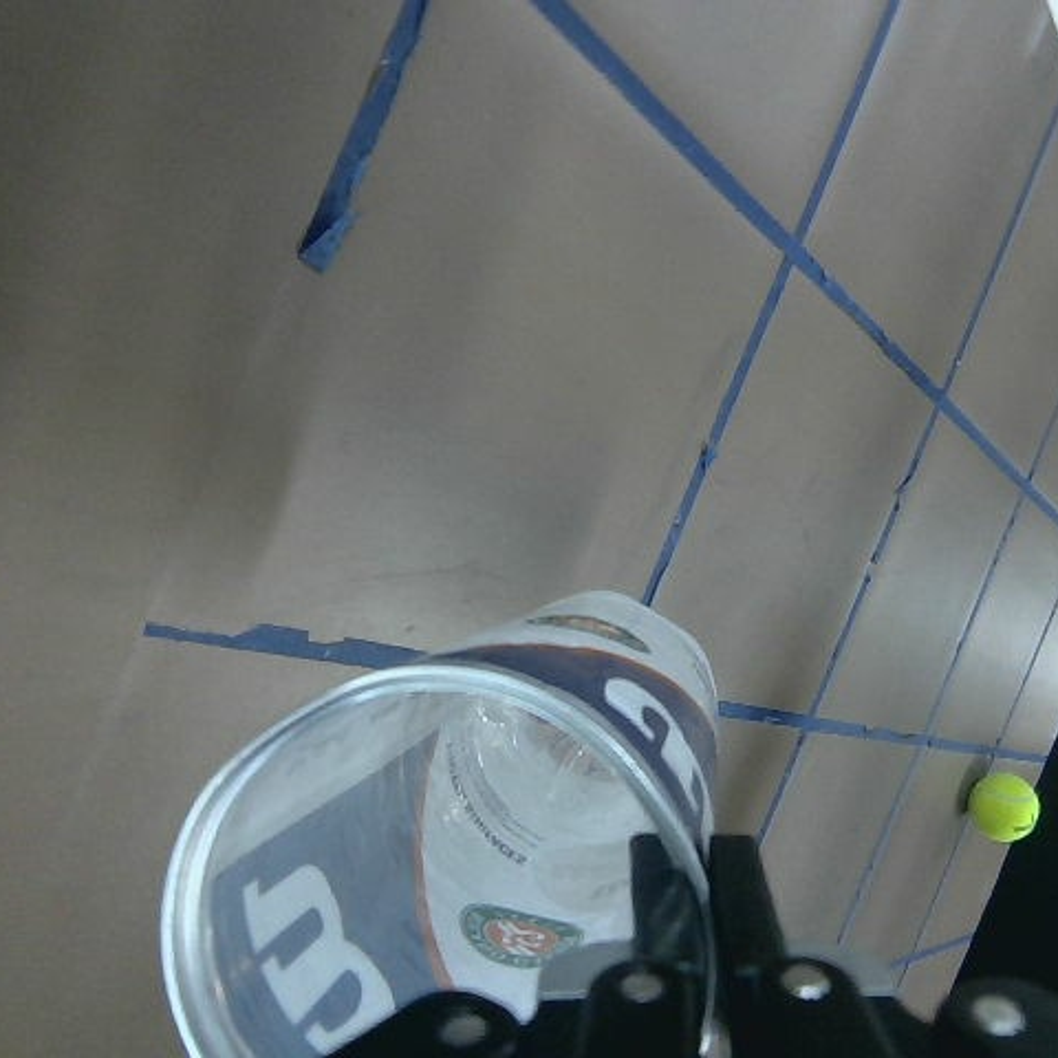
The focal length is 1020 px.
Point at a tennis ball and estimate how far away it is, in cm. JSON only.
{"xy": [1001, 803], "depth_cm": 104.5}
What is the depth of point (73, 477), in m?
0.283
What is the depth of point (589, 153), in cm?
38.5
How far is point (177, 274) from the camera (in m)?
0.287
